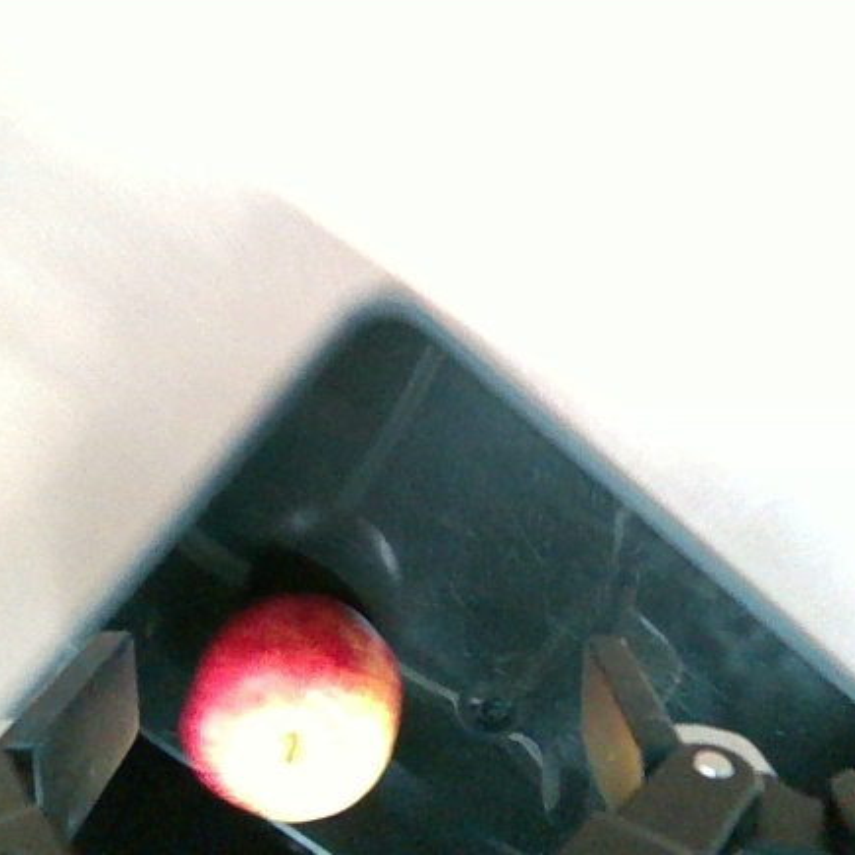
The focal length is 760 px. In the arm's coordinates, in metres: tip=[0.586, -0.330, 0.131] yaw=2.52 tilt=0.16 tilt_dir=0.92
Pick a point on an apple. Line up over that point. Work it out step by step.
Apple: pixel (289, 722)
Spot straight below the gripper: (381, 472)
Error right in the picture ~ -0.029 m
Error up in the picture ~ -0.063 m
Picture right, in the arm's axes = (cos(yaw), sin(yaw)) = (cos(2.52), sin(2.52)) = (-0.813, 0.582)
Picture up, in the arm's axes = (-sin(yaw), cos(yaw)) = (-0.582, -0.813)
Move = error right * picture right + error up * picture up = -0.029 * (-0.813, 0.582) + (-0.063) * (-0.582, -0.813) = (0.060, 0.034) m
Goal = tip + move = (0.586, -0.330) + (0.060, 0.034) = (0.646, -0.296) m
Length of the move = sqrt(0.060**2 + 0.034**2) = 0.069 m
Lined up before the move (within 0.02 m)? 0.069 >= 0.02, so no
